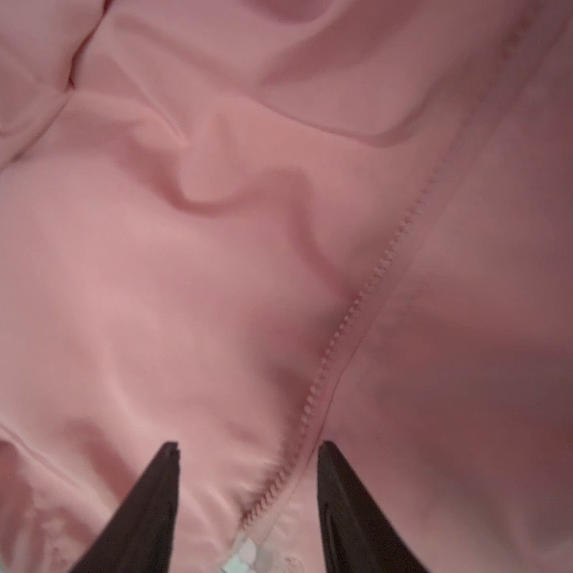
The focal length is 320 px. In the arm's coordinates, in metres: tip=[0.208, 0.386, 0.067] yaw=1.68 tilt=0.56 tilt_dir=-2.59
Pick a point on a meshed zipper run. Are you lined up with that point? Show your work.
Meshed zipper run: at (355, 306)
Going straight down, the gripper lands at: (268, 418)
Gap right in the image ≈ 0.034 m
Gap up in the image ≈ 0.042 m
Image right, in the arm's axes = (cos(yaw), sin(yaw)) = (cos(1.68), sin(1.68)) = (-0.109, 0.994)
Image up, in the arm's axes = (-sin(yaw), cos(yaw)) = (-0.994, -0.109)
Move = gap right × image right + gap up × image up = 0.034 × (-0.109, 0.994) + 0.042 × (-0.994, -0.109) = (-0.045, 0.029) m
Target = tip + move = (0.208, 0.386) + (-0.045, 0.029) = (0.163, 0.415) m
Length of the move = √((-0.045)² + 0.029²) = 0.054 m
Lined up (within 0.02 m)? 0.054 ≥ 0.02, so no
